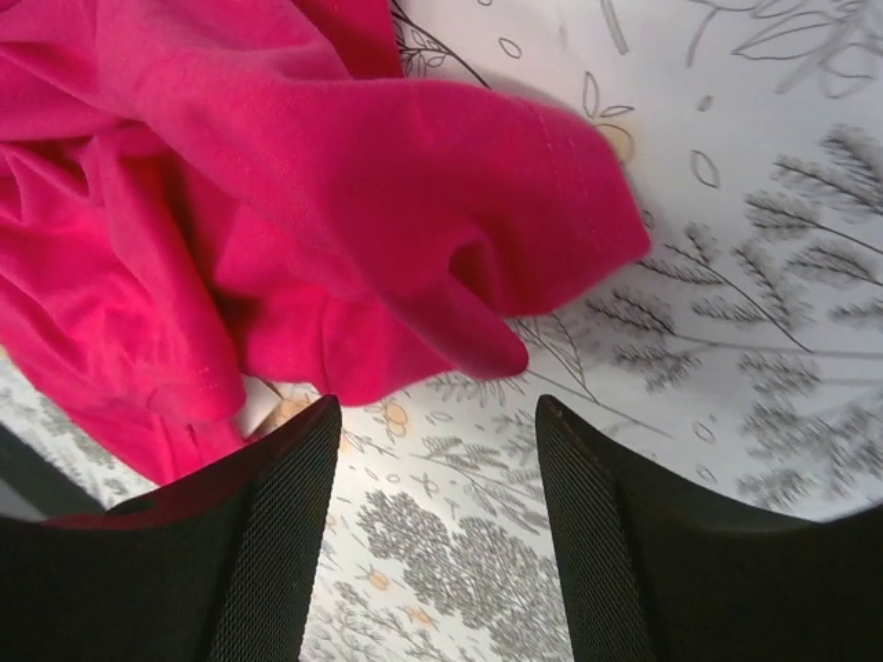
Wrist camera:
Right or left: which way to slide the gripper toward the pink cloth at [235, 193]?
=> Left.
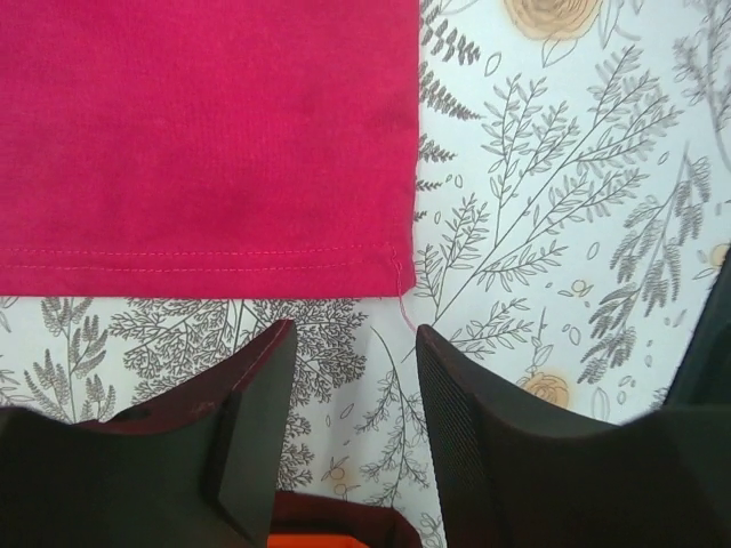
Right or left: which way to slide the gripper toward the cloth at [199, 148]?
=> Left.
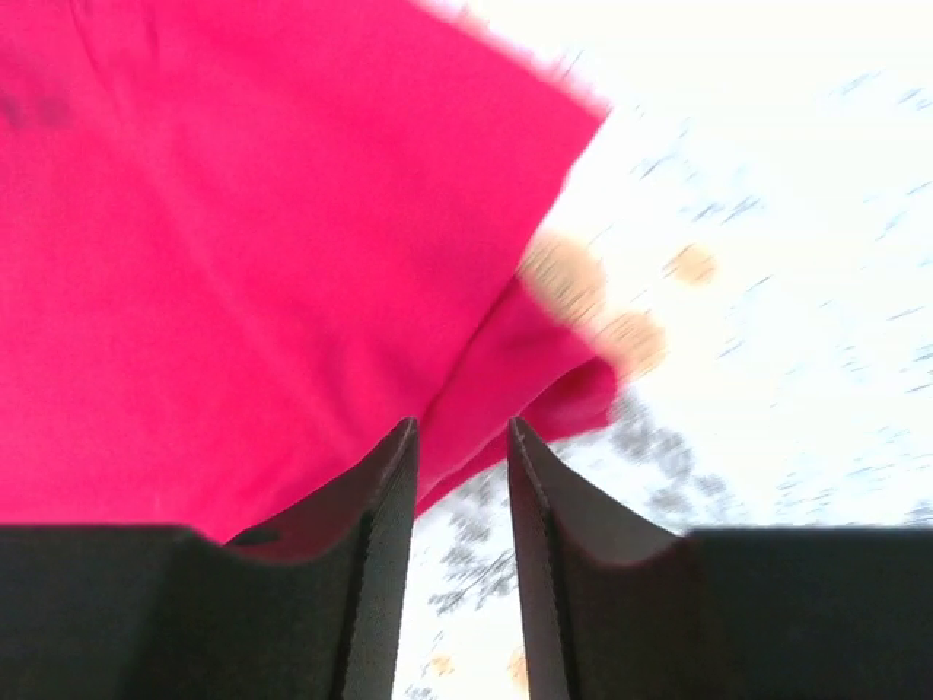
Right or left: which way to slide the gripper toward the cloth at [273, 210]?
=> Left.
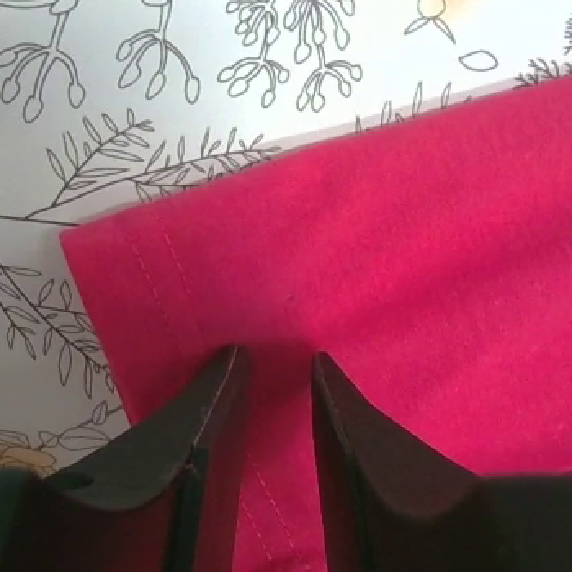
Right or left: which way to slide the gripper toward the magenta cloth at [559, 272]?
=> Right.
